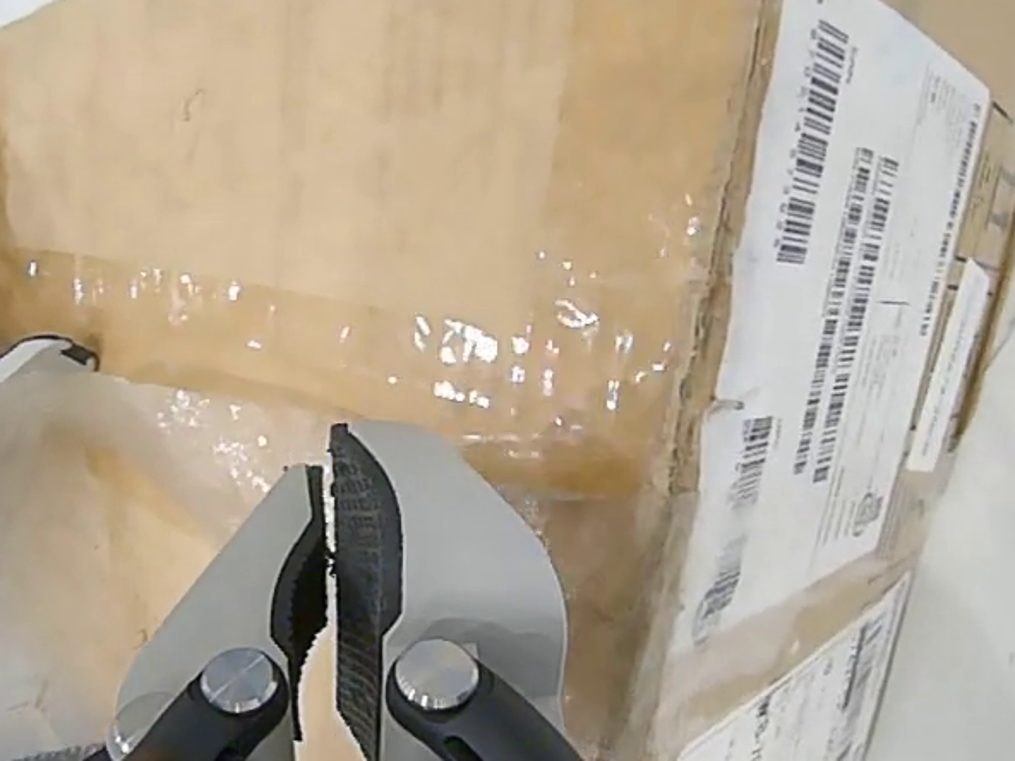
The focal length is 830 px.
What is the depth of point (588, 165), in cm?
12.0
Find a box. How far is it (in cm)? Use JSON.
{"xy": [614, 139], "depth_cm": 11.6}
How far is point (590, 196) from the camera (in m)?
0.121
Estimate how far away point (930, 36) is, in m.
0.129
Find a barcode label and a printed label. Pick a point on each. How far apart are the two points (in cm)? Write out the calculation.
Barcode label: pixel (827, 64), depth ≈ 11.0 cm
Printed label: pixel (873, 120), depth ≈ 12.3 cm
Gap across the image ≈ 1.5 cm
Depth gap = 12.3 - 11.0 = 1.3 cm
Distance = sqrt(gap across the image^2 + depth gap^2) = sqrt(1.5^2 + 1.3^2) = 2.0 cm
